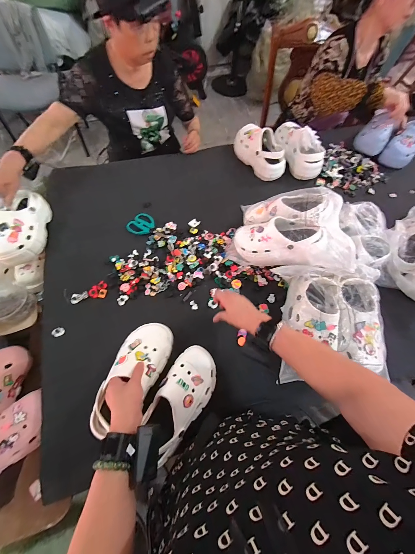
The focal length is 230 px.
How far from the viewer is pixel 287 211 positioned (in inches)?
25.08

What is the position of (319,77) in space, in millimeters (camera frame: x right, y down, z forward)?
(427, -762, 870)

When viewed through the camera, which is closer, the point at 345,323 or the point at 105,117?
the point at 345,323

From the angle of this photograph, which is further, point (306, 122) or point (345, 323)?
point (306, 122)

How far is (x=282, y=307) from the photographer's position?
0.656 metres

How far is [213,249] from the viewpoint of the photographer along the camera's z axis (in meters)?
0.723

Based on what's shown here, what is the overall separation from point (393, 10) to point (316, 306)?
1076 millimetres

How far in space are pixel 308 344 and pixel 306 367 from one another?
44mm

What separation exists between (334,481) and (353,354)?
0.408m

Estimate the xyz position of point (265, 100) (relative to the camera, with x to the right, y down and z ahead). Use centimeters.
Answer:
(32.8, -100.6, 129.8)

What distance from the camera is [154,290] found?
0.666 m

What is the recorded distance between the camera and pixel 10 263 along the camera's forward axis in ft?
2.130

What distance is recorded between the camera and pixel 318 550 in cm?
17.3

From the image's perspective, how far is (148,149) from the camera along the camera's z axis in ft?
3.374

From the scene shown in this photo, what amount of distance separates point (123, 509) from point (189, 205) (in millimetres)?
816

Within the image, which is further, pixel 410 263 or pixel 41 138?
pixel 41 138

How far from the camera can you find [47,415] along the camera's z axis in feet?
1.721

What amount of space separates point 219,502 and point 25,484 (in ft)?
1.950

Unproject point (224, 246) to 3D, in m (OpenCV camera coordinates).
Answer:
(0.056, -0.098, 0.732)

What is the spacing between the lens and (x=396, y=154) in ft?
2.899

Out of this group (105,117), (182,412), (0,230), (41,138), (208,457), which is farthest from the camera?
(105,117)

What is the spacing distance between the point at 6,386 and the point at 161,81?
1158 mm

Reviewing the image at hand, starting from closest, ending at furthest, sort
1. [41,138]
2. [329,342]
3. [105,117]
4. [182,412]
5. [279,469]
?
[279,469], [182,412], [329,342], [41,138], [105,117]
